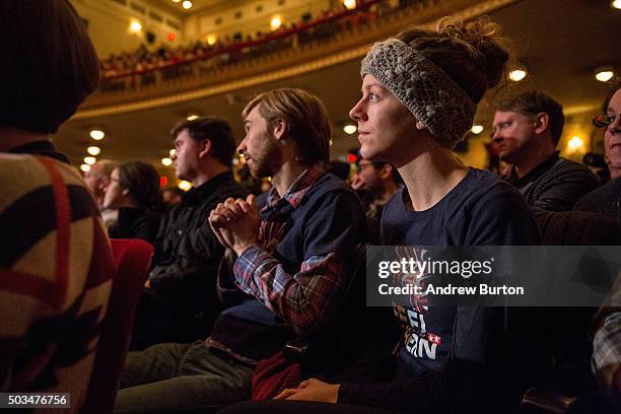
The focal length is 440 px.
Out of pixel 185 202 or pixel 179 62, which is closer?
pixel 185 202

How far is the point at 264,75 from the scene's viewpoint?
9477 millimetres

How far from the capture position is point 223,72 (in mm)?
10000

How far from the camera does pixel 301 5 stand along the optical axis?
1567cm

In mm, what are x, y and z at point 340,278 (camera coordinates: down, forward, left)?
(218, 1352, -91)

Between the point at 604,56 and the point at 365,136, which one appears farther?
the point at 604,56

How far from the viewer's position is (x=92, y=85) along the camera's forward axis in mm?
766

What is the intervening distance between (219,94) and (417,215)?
950cm

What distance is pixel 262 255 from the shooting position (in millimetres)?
1418

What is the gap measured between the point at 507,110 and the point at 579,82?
6436 millimetres

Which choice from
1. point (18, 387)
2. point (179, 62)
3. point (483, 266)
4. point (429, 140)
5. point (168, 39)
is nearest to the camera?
point (18, 387)

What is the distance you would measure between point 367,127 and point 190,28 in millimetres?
18979

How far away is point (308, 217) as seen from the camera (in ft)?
4.86

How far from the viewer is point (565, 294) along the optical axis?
1025 mm

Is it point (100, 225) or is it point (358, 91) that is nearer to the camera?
point (100, 225)

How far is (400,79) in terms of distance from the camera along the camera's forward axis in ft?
3.98

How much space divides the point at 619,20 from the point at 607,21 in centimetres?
13

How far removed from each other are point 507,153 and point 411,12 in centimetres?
578

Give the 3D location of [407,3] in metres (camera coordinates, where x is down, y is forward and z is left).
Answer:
(-3.57, 7.81, -1.70)

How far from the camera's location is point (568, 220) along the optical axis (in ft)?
3.66

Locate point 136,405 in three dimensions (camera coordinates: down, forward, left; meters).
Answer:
(0.59, 1.33, 0.52)

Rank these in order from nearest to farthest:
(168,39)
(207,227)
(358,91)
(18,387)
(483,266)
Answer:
1. (18,387)
2. (483,266)
3. (207,227)
4. (358,91)
5. (168,39)

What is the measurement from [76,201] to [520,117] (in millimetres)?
2689
